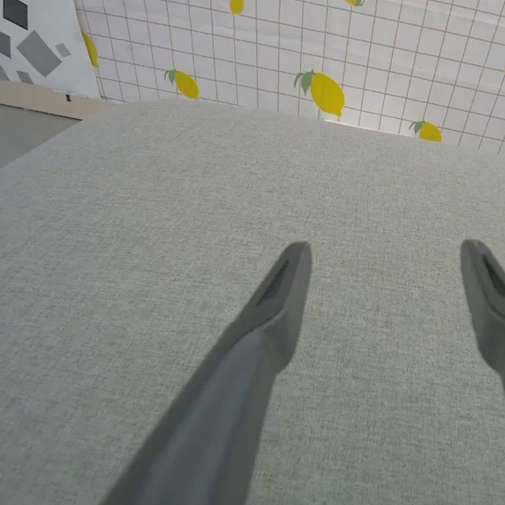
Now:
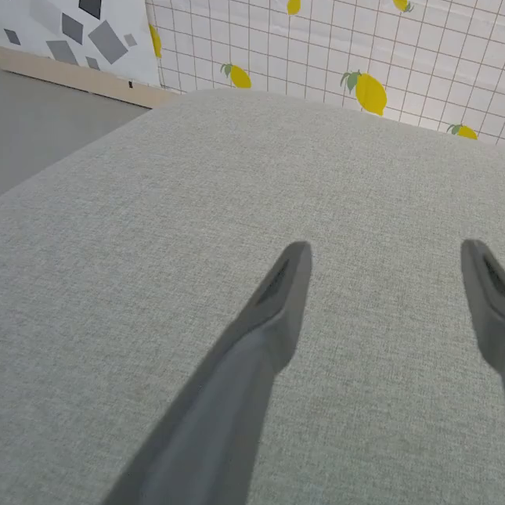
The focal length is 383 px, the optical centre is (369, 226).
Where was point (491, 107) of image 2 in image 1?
[452, 102]
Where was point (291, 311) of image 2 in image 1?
on the gripper
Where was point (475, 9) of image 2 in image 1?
[429, 0]
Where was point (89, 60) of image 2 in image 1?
[21, 74]
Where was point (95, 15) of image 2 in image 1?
[22, 25]
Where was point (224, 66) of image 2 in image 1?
[168, 73]
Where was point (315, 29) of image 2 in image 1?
[262, 28]
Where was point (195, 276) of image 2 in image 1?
[83, 349]
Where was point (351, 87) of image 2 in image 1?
[305, 88]
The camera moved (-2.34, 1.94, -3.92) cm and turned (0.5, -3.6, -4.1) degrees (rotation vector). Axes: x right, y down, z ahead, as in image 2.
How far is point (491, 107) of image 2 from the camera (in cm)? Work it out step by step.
Same point in image 1: (452, 102)
Lens distortion: small
With the camera's turn undone = (452, 102) rotated by (-0.5, 3.6, 4.1) degrees = (486, 111)
Disparity in x = 486 - 491 = -5 px, too small to triangulate
Estimated depth ≈ 89.2 cm
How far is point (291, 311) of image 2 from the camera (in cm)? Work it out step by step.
Same point in image 1: it moves with the camera, so can't triangulate
Estimated depth ≈ 8.8 cm
